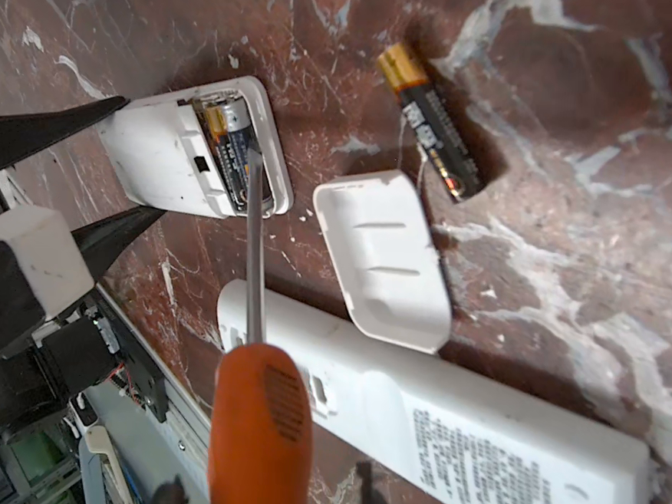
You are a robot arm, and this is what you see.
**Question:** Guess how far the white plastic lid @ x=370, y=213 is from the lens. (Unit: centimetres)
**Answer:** 17.6 cm.

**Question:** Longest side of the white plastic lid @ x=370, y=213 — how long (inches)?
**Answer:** 2.2 in.

